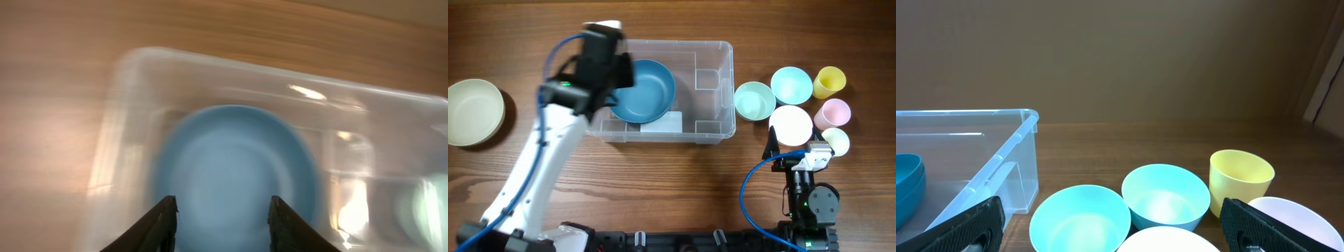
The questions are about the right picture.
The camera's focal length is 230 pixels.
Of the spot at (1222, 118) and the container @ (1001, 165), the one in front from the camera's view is the container @ (1001, 165).
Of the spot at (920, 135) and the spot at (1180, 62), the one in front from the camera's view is the spot at (920, 135).
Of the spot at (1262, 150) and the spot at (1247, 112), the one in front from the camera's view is the spot at (1262, 150).
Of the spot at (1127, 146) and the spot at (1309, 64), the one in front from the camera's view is the spot at (1127, 146).
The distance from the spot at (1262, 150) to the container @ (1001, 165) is fifty-one centimetres.
